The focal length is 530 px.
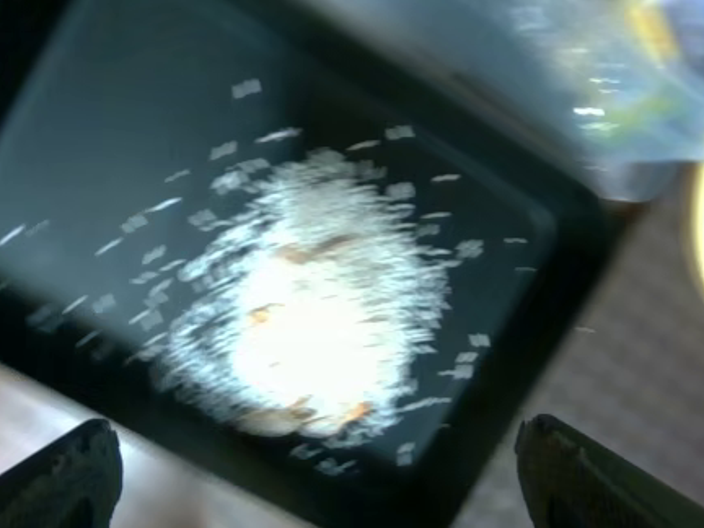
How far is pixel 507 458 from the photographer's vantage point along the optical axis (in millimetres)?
282

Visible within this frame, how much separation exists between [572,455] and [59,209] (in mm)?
231

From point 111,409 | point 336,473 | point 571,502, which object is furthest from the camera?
point 336,473

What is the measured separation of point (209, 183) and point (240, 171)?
0.050 ft

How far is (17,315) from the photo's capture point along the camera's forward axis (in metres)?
0.232

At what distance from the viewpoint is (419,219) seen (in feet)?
0.851

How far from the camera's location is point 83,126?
0.753 feet

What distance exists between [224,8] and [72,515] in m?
0.219

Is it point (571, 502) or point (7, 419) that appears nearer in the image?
point (571, 502)

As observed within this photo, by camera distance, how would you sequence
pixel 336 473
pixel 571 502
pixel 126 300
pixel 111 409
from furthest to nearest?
pixel 336 473, pixel 126 300, pixel 111 409, pixel 571 502

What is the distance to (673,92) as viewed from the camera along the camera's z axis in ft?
0.815

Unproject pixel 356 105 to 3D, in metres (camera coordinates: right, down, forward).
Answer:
(0.001, -0.075, 0.248)

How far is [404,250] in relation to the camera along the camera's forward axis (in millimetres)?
259

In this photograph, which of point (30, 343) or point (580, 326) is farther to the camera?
point (580, 326)

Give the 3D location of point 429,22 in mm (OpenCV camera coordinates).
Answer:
(35, -111, 243)

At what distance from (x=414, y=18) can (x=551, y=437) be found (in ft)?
0.683

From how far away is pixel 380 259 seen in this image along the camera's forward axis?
0.257 meters

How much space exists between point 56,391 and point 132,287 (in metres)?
0.055

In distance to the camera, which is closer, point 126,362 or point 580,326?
point 126,362

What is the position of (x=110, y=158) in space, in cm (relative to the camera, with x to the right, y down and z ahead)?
(-11.0, -4.8, 23.3)

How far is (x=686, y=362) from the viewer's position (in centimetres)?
29.2

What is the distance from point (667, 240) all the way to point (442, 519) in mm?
180

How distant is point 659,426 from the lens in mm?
294
